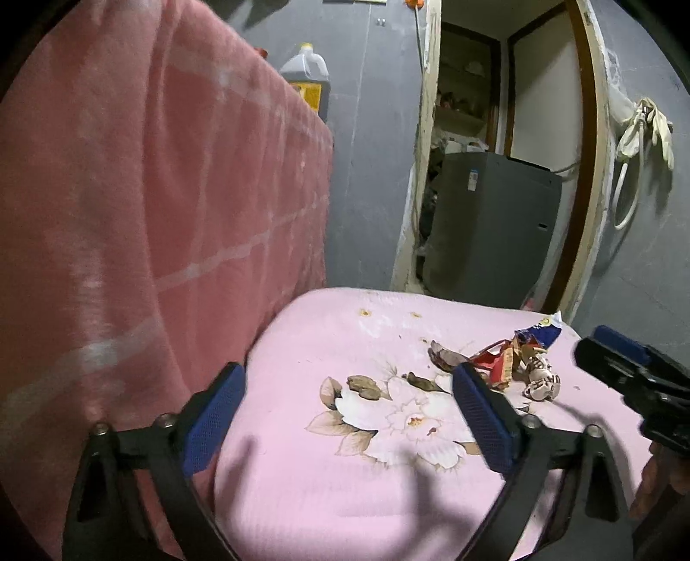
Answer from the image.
depth margin the spot at pixel [252, 184] over the spot at pixel [183, 388] - 5.8 centimeters
the spot at pixel [150, 201] z-depth - 7.4 centimeters
viewer distance to the spot at pixel [520, 423] - 6.2 centimeters
